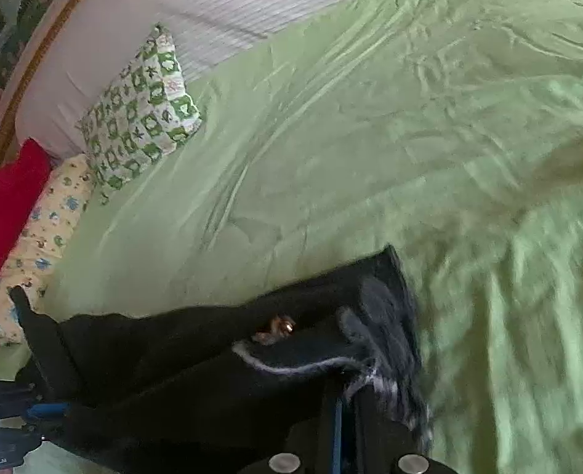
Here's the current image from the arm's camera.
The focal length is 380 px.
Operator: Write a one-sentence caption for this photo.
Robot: A crumpled black cloth lies on a pale green bed sheet, with patterned pillows in the background.
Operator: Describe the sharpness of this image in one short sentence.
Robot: The image is somewhat soft and blurry, with little fine detail.
Operator: Point (258, 282) and the green-and-white patterned pillow at (140, 111): which of them is farther from the lens?
Robot: green-and-white patterned pillow at (140, 111)
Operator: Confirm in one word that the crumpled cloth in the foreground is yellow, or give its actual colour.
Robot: Black
